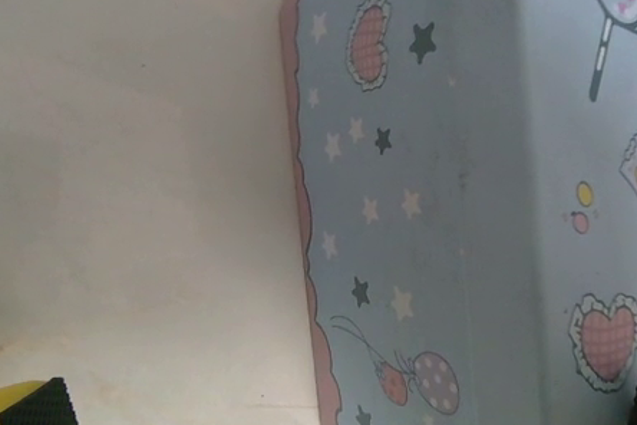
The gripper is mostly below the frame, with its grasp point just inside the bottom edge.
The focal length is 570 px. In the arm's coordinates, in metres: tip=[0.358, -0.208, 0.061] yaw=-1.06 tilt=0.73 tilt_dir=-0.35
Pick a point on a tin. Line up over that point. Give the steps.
Tin: at (497, 142)
Where the gripper would land: (236, 347)
Error right in the picture ≈ 0.010 m
Error up in the picture ≈ 0.043 m
Picture right, in the arm's axes = (cos(yaw), sin(yaw)) = (cos(-1.06), sin(-1.06)) = (0.489, -0.872)
Picture up, in the arm's axes = (-sin(yaw), cos(yaw)) = (0.872, 0.489)
Move = error right × picture right + error up × picture up = 0.010 × (0.489, -0.872) + 0.043 × (0.872, 0.489) = (0.042, 0.012) m
Goal = tip + move = (0.358, -0.208) + (0.042, 0.012) = (0.400, -0.196) m
Distance to move = √(0.042² + 0.012²) = 0.044 m
Lined up before the move (within 0.02 m)? 0.044 ≥ 0.02, so no
